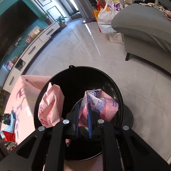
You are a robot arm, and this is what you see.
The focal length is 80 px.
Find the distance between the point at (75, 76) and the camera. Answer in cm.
21.6 centimeters.

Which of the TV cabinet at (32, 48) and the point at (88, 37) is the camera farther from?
The TV cabinet at (32, 48).

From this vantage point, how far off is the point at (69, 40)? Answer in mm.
1215 millimeters.

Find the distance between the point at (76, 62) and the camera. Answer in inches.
34.0 inches.

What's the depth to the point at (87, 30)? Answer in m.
1.151 meters.

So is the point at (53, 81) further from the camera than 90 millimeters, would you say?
Yes.

